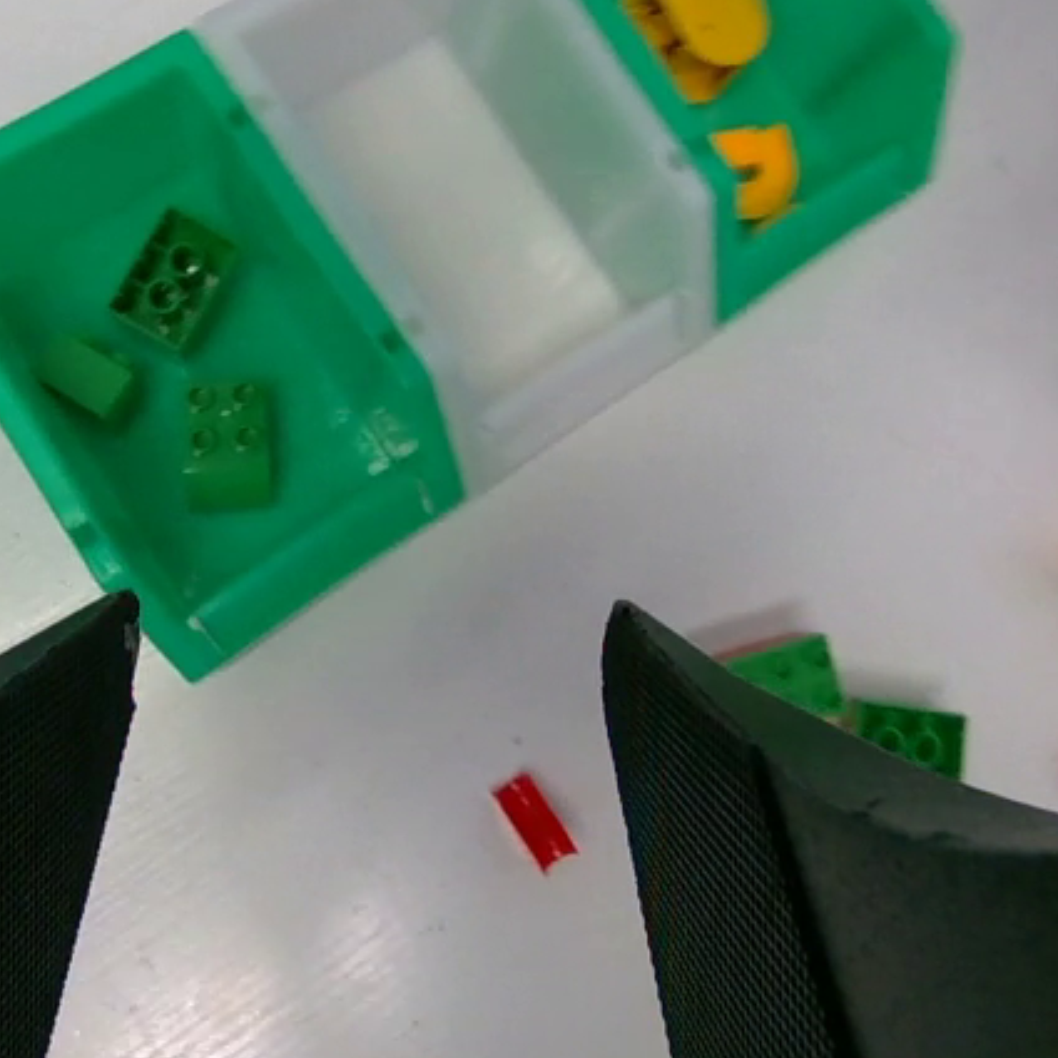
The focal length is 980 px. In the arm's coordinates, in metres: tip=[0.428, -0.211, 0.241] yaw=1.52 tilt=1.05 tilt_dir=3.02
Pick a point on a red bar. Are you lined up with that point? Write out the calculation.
Red bar: pixel (521, 802)
Going straight down, the gripper lands at: (314, 639)
Error right in the picture: about 0.080 m
Error up in the picture: about -0.060 m
Picture right, in the arm's axes = (cos(yaw), sin(yaw)) = (cos(1.52), sin(1.52)) = (0.051, 0.999)
Picture up, in the arm's axes = (-sin(yaw), cos(yaw)) = (-0.999, 0.051)
Move = error right * picture right + error up * picture up = 0.080 * (0.051, 0.999) + (-0.060) * (-0.999, 0.051) = (0.064, 0.077) m
New position = tip + move = (0.428, -0.211) + (0.064, 0.077) = (0.492, -0.134) m
Distance to move = sqrt(0.064^2 + 0.077^2) = 0.100 m
Lined up (within 0.02 m)? 0.100 >= 0.02, so no
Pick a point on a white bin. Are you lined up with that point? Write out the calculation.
White bin: pixel (426, 75)
Going straight down, the gripper lands at: (314, 639)
Error right in the picture: about 0.040 m
Error up in the picture: about 0.235 m
Picture right, in the arm's axes = (cos(yaw), sin(yaw)) = (cos(1.52), sin(1.52)) = (0.051, 0.999)
Picture up, in the arm's axes = (-sin(yaw), cos(yaw)) = (-0.999, 0.051)
Move = error right * picture right + error up * picture up = 0.040 * (0.051, 0.999) + 0.235 * (-0.999, 0.051) = (-0.233, 0.052) m
New position = tip + move = (0.428, -0.211) + (-0.233, 0.052) = (0.195, -0.159) m
Distance to move = sqrt((-0.233)^2 + 0.052^2) = 0.239 m
Lined up (within 0.02 m)? 0.239 >= 0.02, so no
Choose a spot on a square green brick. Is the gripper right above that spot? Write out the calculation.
Square green brick: pixel (227, 469)
Going straight down, the gripper lands at: (314, 639)
Error right in the picture: about -0.034 m
Error up in the picture: about 0.061 m
Picture right, in the arm's axes = (cos(yaw), sin(yaw)) = (cos(1.52), sin(1.52)) = (0.051, 0.999)
Picture up, in the arm's axes = (-sin(yaw), cos(yaw)) = (-0.999, 0.051)
Move = error right * picture right + error up * picture up = -0.034 * (0.051, 0.999) + 0.061 * (-0.999, 0.051) = (-0.063, -0.031) m
New position = tip + move = (0.428, -0.211) + (-0.063, -0.031) = (0.365, -0.242) m
Distance to move = sqrt((-0.063)^2 + (-0.031)^2) = 0.070 m
Lined up (within 0.02 m)? 0.070 >= 0.02, so no
